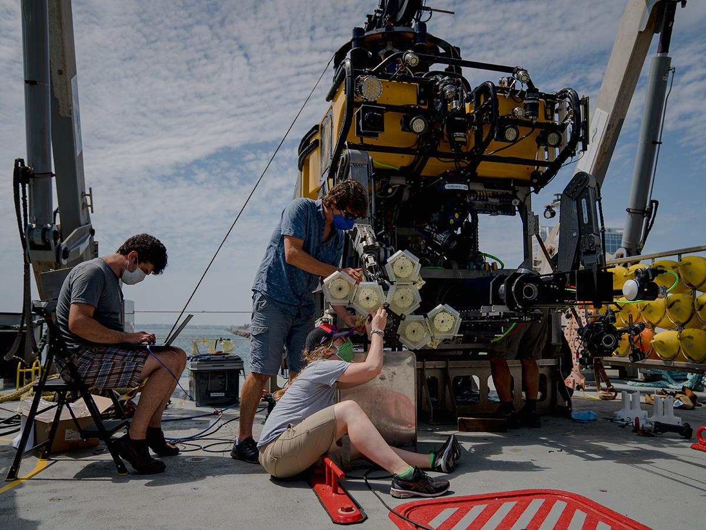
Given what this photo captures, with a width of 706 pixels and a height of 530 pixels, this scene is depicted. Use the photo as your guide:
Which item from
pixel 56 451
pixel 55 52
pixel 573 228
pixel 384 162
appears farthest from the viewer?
pixel 55 52

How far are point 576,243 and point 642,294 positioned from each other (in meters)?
1.40

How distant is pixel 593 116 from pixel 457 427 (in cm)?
875

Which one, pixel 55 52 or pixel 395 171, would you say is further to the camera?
pixel 55 52

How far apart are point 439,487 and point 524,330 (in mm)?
2800

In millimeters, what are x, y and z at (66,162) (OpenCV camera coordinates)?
(-3963, -1419, 6625)

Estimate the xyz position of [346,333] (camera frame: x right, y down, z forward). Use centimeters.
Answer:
(-5, 46, 321)

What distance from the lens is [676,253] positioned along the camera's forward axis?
21.2ft

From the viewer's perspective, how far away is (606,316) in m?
5.52

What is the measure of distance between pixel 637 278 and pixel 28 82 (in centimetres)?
696

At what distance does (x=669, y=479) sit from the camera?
2.97 m

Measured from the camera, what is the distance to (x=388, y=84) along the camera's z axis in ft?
17.7

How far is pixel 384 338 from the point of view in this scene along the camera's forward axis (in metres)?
4.11

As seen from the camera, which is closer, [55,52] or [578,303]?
[578,303]

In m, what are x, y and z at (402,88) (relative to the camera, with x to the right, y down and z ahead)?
(0.56, -2.01, 5.45)

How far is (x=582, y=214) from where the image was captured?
458cm

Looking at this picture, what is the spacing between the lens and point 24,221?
19.0ft

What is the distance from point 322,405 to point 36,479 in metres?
1.80

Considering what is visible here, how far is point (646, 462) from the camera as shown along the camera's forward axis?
338cm

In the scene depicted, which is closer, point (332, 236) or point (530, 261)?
point (332, 236)

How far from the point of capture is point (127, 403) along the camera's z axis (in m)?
4.96

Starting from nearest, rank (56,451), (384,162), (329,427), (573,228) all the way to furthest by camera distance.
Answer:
(329,427), (56,451), (573,228), (384,162)

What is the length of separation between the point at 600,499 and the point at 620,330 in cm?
370
